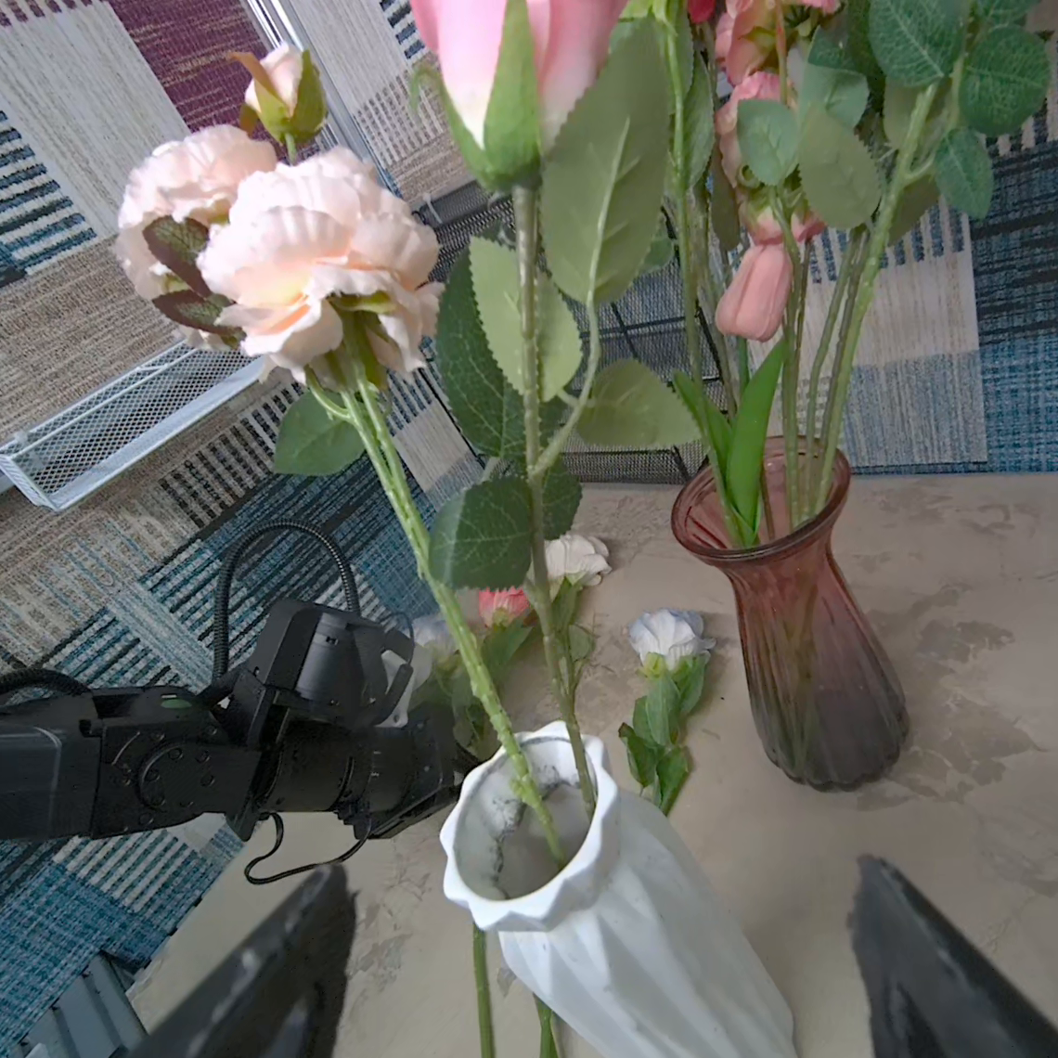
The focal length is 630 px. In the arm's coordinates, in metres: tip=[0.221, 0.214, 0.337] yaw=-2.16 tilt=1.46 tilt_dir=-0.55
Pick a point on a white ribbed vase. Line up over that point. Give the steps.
White ribbed vase: at (618, 926)
Spot straight below the gripper: below the picture
Gap right in the picture ≈ -0.043 m
Gap up in the picture ≈ 0.063 m
Picture right, in the arm's axes = (cos(yaw), sin(yaw)) = (cos(-2.16), sin(-2.16)) = (-0.556, -0.831)
Picture up, in the arm's axes = (-sin(yaw), cos(yaw)) = (0.831, -0.556)
Move = gap right * picture right + gap up * picture up = -0.043 * (-0.556, -0.831) + 0.063 * (0.831, -0.556) = (0.076, 0.001) m
Goal = tip + move = (0.221, 0.214) + (0.076, 0.001) = (0.297, 0.215) m
Distance to move = sqrt(0.076^2 + 0.001^2) = 0.076 m
Lined up to begin with (within 0.02 m)? 0.076 >= 0.02, so no
